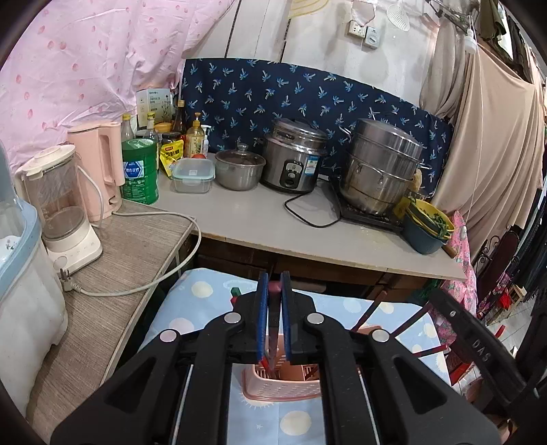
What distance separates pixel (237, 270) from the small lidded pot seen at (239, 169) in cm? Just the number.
35.7

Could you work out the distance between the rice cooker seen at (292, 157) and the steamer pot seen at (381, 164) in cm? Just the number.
31.1

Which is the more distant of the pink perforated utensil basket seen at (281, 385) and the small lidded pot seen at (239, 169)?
small lidded pot

